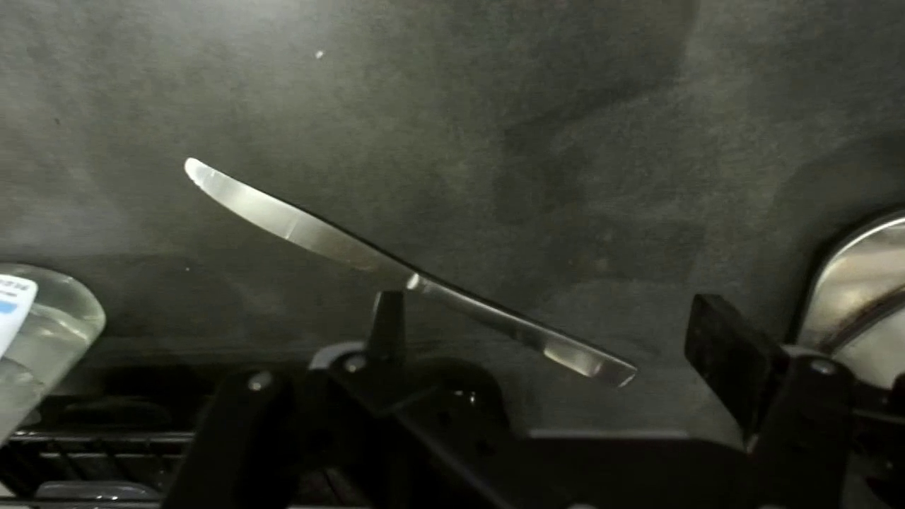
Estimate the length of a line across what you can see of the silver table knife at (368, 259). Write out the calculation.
Actual span ≈ 22.2 cm
Endpoints: (187, 174), (629, 382)
Apparent span = √((629 - 187)² + (382 - 174)²) = 488 px
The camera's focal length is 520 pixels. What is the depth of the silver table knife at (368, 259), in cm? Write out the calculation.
Depth = focal length × actual span / apparent span = 520 × 22.2 / 488 = 23.7 cm
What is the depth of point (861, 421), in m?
0.110
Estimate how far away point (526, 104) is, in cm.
18.0
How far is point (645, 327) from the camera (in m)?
0.234
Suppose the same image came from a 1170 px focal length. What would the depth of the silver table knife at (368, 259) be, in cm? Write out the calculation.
Depth = focal length × actual span / apparent span = 1170 × 22.2 / 488 = 53.2 cm
